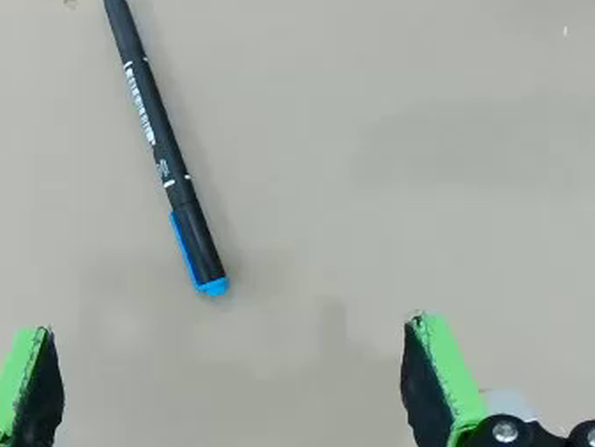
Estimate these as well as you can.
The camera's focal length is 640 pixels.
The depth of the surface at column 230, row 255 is 24.8 cm.
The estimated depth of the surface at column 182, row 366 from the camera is 24.7 cm.
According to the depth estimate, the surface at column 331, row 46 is 24.9 cm from the camera.
